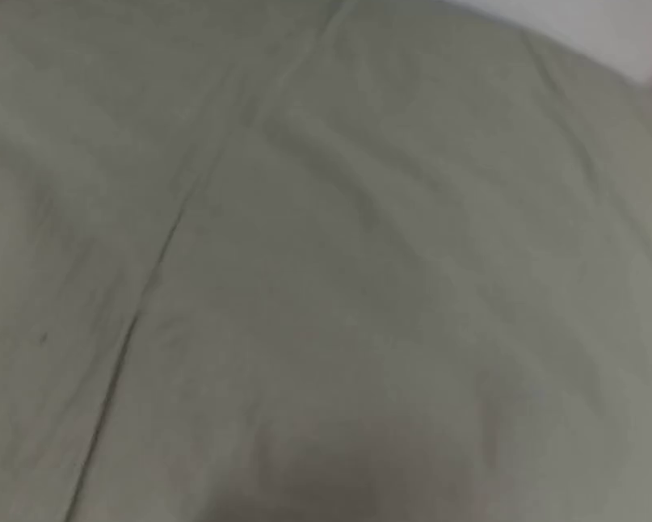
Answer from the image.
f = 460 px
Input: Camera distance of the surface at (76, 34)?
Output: roughly 14.6 in
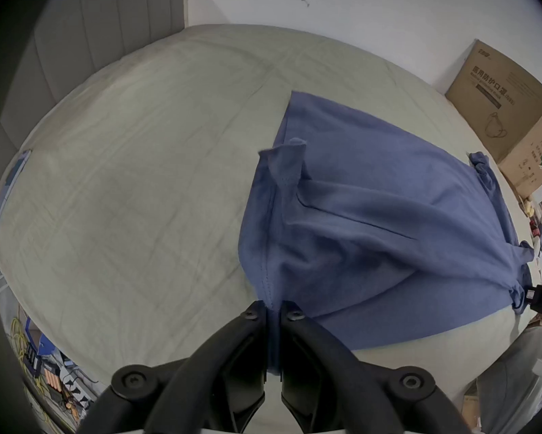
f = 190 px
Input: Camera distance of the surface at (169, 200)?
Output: roughly 5.5 in
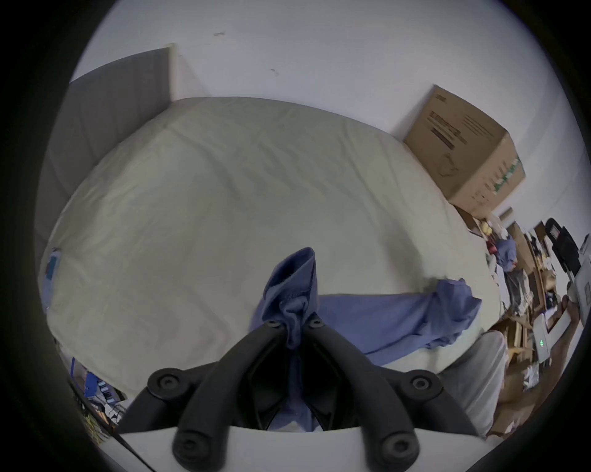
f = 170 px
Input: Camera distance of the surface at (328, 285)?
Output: roughly 10.9 in
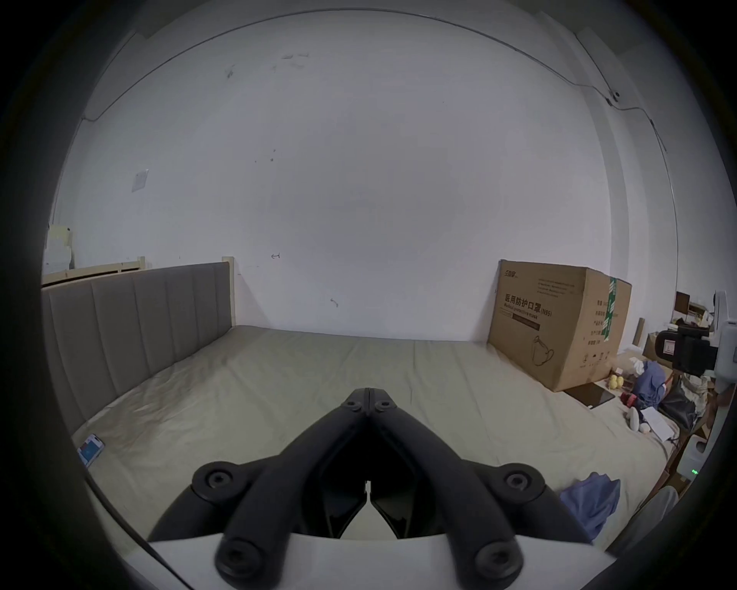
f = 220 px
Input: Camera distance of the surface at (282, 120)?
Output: roughly 36.3 in
